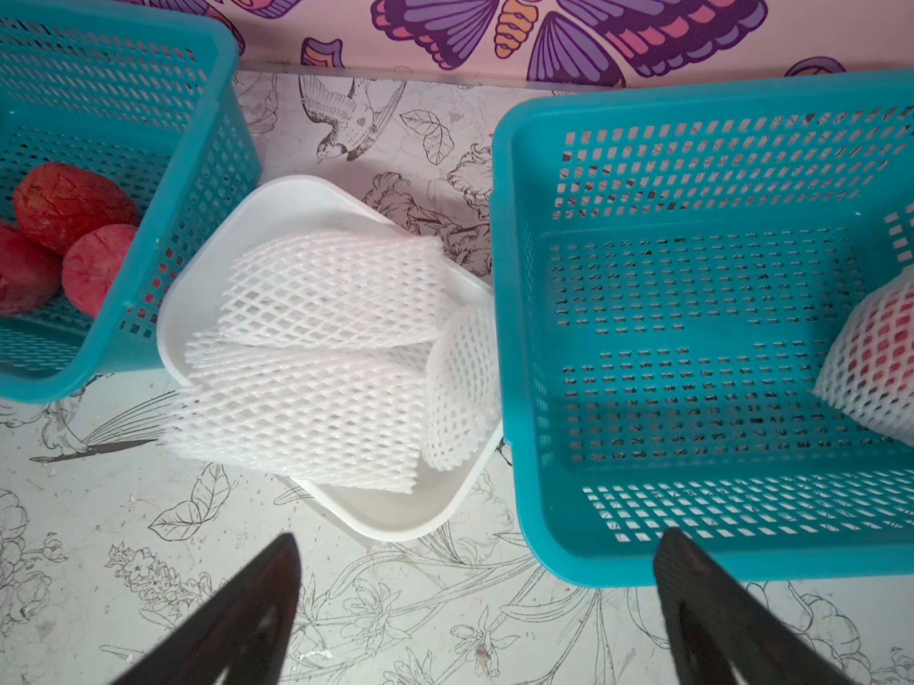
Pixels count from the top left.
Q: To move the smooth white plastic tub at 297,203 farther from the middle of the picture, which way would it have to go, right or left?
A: left
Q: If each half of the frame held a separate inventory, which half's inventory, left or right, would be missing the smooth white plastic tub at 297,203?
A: right
